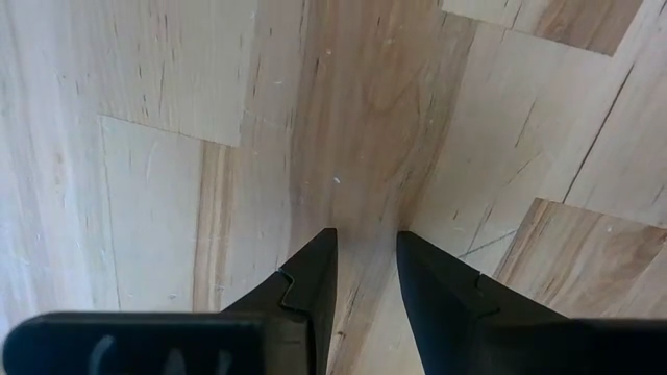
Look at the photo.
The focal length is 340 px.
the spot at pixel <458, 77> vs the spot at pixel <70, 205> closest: the spot at pixel <458, 77>
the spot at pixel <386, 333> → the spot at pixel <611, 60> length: 10.9 cm
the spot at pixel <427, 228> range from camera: 10.7 cm
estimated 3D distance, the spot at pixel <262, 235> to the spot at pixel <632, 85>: 11.2 cm
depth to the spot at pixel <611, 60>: 8.3 cm
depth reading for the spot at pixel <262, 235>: 11.3 cm
